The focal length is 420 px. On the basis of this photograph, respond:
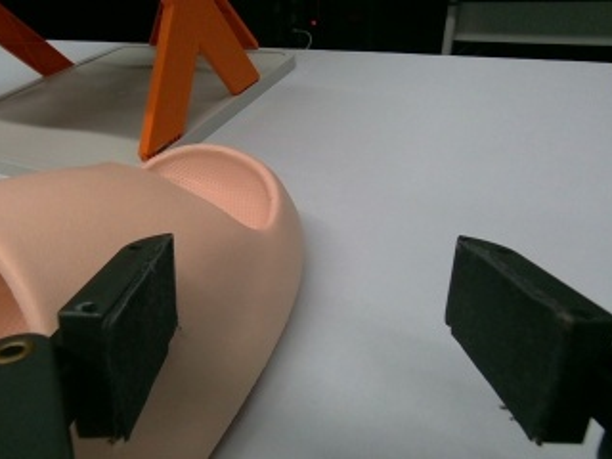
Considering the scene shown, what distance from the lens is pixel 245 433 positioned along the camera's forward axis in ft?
0.437

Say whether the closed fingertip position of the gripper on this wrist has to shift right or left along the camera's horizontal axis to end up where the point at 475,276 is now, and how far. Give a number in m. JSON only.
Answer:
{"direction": "right", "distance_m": 0.037}

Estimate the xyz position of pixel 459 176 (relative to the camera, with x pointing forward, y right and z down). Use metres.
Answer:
(0.241, 0.086, -0.030)

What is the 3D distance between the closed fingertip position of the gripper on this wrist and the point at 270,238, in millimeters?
45

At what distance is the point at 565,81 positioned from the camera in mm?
338

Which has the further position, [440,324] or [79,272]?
[440,324]

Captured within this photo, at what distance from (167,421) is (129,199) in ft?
0.221

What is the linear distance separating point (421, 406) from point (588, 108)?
0.867 ft

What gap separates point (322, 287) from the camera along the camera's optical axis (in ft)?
0.592

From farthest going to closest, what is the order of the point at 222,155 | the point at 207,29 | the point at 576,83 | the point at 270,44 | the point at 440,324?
the point at 270,44 → the point at 576,83 → the point at 207,29 → the point at 222,155 → the point at 440,324

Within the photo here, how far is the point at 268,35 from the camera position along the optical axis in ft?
5.504

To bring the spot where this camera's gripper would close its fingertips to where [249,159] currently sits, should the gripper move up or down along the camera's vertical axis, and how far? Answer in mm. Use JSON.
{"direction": "up", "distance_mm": 38}

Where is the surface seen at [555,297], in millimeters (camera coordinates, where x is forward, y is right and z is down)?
(73, 41, 11)

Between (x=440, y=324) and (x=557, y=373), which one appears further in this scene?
(x=440, y=324)

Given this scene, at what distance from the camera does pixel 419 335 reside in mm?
160

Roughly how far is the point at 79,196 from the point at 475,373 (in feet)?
0.461

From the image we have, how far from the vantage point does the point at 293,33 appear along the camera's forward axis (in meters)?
1.916

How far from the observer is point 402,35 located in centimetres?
214.4

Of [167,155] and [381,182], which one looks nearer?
[167,155]

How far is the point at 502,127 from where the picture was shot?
285 mm

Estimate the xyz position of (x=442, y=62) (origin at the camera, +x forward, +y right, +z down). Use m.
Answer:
(0.391, 0.124, -0.153)

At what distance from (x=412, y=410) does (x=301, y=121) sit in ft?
0.743

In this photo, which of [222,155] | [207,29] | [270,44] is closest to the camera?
[222,155]

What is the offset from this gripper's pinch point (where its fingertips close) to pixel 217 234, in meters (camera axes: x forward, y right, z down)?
(0.023, -0.029, -0.005)

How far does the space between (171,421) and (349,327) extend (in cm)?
8.8

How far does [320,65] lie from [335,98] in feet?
0.275

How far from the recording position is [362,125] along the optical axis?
0.983ft
